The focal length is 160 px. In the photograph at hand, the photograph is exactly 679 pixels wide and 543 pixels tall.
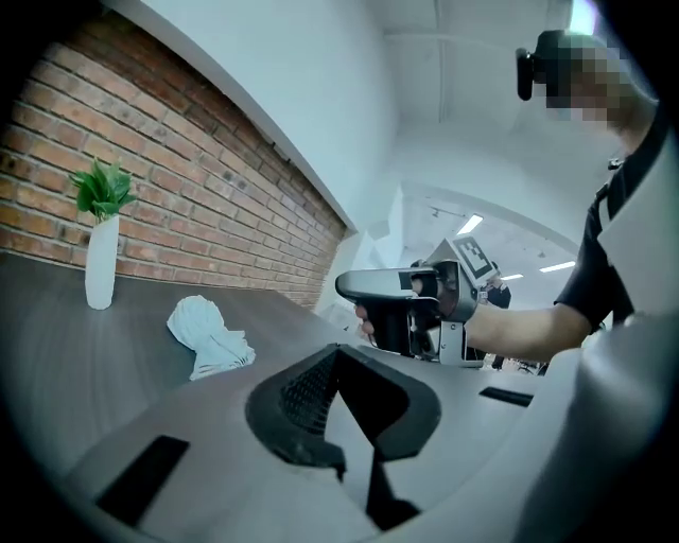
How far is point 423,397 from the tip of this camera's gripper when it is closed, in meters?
0.066

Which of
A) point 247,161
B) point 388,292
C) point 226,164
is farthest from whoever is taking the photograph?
point 247,161

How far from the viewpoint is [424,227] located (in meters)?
3.892

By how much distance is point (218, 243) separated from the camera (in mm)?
558

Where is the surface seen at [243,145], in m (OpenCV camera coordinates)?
(-0.374, -0.484, 0.489)

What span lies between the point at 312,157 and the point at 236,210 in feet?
1.394

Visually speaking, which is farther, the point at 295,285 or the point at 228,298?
the point at 295,285

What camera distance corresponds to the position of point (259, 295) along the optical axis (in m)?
0.754

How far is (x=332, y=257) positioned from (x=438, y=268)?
1354 mm

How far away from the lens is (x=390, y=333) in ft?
0.523

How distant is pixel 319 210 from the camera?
3.552 ft

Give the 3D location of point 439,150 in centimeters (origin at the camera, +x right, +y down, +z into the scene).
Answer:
(112.2, -129.8, 135.1)

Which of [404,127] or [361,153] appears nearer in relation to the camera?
[361,153]

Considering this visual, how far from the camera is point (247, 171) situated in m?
0.555

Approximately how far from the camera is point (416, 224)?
3.945 m

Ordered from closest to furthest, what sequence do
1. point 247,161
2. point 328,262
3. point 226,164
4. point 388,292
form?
point 388,292 → point 226,164 → point 247,161 → point 328,262

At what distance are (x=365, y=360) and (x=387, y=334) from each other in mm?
89

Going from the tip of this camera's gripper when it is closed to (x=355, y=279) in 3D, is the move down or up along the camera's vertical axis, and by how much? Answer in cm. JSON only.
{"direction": "up", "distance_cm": 4.3}

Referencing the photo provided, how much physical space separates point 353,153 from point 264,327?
1.147 meters

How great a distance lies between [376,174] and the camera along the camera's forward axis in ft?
4.598

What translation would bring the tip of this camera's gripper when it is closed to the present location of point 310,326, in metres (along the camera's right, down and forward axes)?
(-0.126, 0.198, 0.547)

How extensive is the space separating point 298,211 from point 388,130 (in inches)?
55.48

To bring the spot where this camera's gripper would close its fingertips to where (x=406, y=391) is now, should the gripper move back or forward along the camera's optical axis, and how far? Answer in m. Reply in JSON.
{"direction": "back", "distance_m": 0.055}

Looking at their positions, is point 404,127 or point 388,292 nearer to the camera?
point 388,292

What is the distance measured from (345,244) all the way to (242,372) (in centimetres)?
134.9

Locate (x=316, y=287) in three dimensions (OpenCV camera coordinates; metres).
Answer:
(-0.190, 0.184, 1.416)

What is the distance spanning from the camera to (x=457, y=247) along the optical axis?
15.3cm
